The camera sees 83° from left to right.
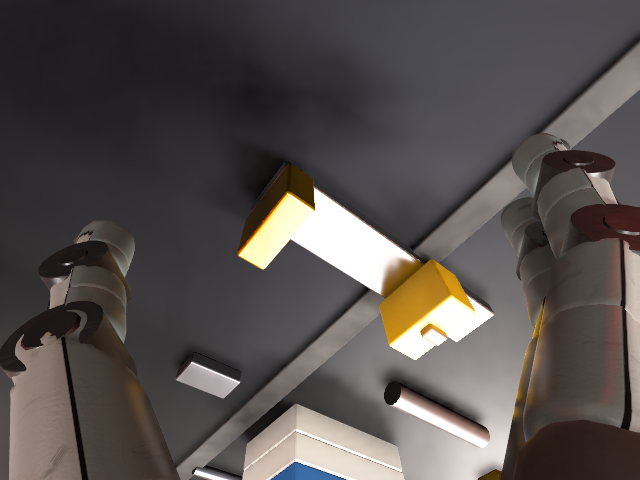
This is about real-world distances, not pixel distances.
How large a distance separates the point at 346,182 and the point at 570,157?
0.144m

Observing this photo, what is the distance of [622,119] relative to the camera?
0.216 metres

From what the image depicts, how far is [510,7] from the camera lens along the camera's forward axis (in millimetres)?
183

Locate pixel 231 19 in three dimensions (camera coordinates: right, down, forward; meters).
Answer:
(-0.044, -0.110, 0.180)

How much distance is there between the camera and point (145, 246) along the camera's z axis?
0.250 metres

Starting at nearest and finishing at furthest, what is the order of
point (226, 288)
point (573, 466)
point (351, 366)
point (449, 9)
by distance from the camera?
point (573, 466) < point (449, 9) < point (226, 288) < point (351, 366)

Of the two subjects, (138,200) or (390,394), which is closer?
(138,200)

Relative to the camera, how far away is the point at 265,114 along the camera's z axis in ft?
0.674

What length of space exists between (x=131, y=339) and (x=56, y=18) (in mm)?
226

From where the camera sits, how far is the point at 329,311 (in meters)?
0.290

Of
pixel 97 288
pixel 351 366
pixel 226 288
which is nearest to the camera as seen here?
pixel 97 288

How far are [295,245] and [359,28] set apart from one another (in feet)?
0.449

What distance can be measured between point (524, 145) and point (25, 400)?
0.140 metres

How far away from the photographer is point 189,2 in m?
0.176

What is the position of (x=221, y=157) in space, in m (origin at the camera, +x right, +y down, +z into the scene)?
(-0.059, -0.050, 0.218)

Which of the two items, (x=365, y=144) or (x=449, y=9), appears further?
(x=365, y=144)

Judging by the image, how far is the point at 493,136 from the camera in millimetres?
218

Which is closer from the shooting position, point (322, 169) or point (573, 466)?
point (573, 466)

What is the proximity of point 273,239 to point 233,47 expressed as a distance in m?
0.101

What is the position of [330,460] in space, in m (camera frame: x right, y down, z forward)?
(0.010, 0.201, 0.330)

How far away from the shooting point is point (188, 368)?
301 mm

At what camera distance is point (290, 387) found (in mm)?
330

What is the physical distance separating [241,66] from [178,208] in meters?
0.097
